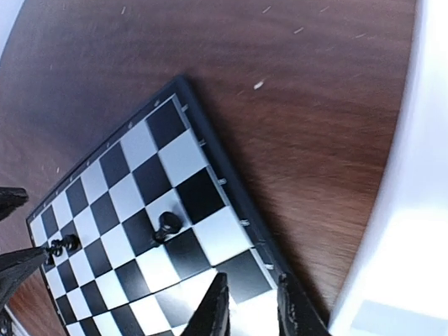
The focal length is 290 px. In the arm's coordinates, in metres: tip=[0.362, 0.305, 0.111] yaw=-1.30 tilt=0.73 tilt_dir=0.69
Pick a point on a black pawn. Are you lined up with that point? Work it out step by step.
Black pawn: at (171, 223)
Where the gripper would land if it went straight down: (302, 245)
Error right in the picture ≈ -0.086 m
Error up in the picture ≈ 0.016 m
Picture right, in the arm's axes = (cos(yaw), sin(yaw)) = (cos(-1.30), sin(-1.30)) = (0.267, -0.964)
Picture up, in the arm's axes = (-sin(yaw), cos(yaw)) = (0.964, 0.267)
Move = error right × picture right + error up × picture up = -0.086 × (0.267, -0.964) + 0.016 × (0.964, 0.267) = (-0.008, 0.087) m
New position = tip + move = (0.362, 0.305) + (-0.008, 0.087) = (0.354, 0.392) m
Distance to move = √((-0.008)² + 0.087²) = 0.087 m
Lined up (within 0.02 m)? 0.087 ≥ 0.02, so no
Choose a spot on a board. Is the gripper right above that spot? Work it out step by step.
Board: at (128, 286)
Where the gripper would land if it went straight down: (302, 245)
Error right in the picture ≈ -0.142 m
Error up in the picture ≈ -0.044 m
Picture right, in the arm's axes = (cos(yaw), sin(yaw)) = (cos(-1.30), sin(-1.30)) = (0.267, -0.964)
Picture up, in the arm's axes = (-sin(yaw), cos(yaw)) = (0.964, 0.267)
Move = error right × picture right + error up × picture up = -0.142 × (0.267, -0.964) + (-0.044) × (0.964, 0.267) = (-0.080, 0.125) m
New position = tip + move = (0.362, 0.305) + (-0.080, 0.125) = (0.282, 0.430) m
Distance to move = √((-0.080)² + 0.125²) = 0.148 m
Lined up (within 0.02 m)? 0.148 ≥ 0.02, so no
